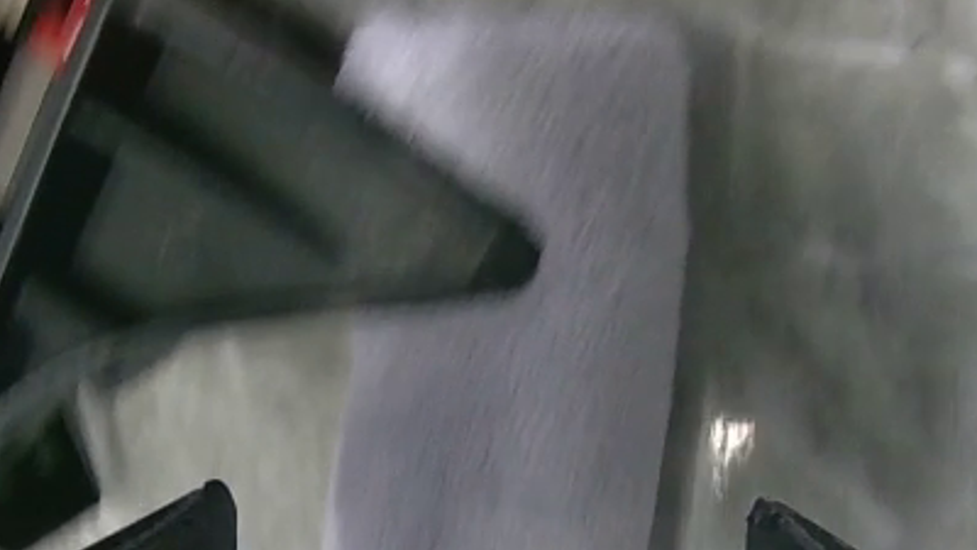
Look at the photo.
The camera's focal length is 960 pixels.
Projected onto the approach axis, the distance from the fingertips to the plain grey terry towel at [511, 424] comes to 23 millimeters.
